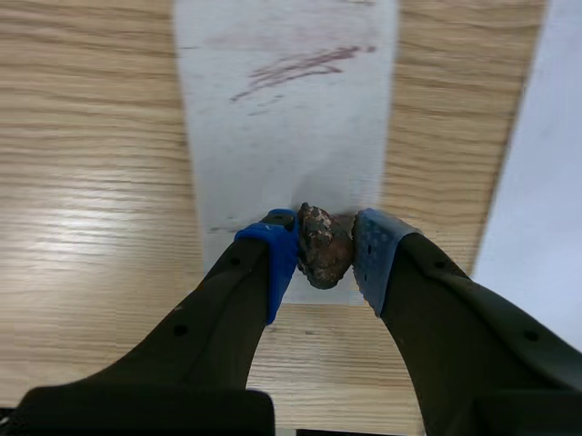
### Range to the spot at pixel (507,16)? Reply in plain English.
Somewhere near 3.9 inches.

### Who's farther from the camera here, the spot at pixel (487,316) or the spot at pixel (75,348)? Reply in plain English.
Farther: the spot at pixel (75,348)

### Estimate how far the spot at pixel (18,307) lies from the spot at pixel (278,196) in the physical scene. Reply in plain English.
Close to 5.2 inches.

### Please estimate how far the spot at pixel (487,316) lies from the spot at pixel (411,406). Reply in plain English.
My estimate is 4.8 inches.

